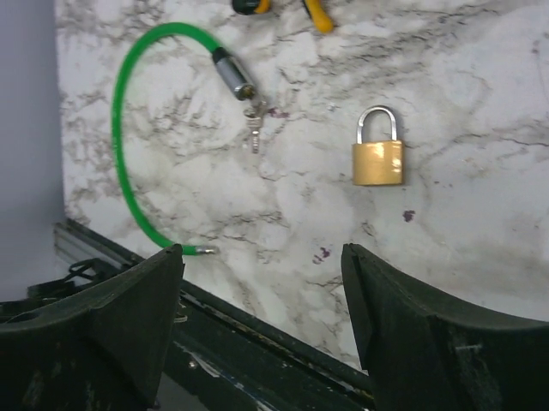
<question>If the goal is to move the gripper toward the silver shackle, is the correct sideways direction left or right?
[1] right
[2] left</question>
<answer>1</answer>
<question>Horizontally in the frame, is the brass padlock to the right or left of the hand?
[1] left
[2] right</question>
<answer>2</answer>
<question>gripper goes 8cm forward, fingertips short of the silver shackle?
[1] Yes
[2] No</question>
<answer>1</answer>
